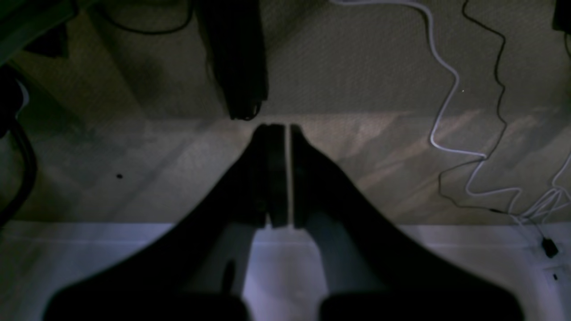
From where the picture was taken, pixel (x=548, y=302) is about 38.2 in away.
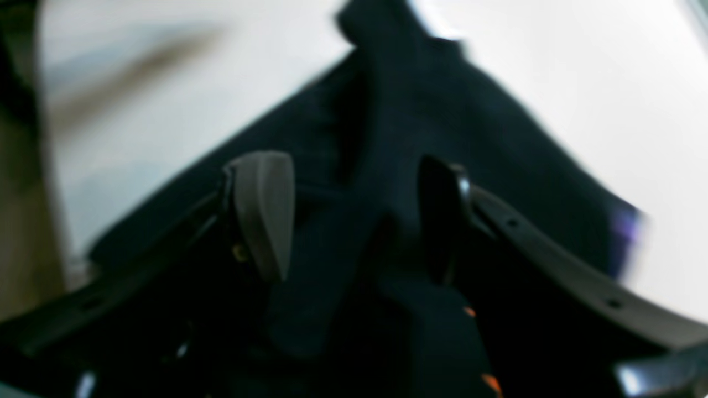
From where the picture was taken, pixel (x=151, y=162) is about 6.8 in away.
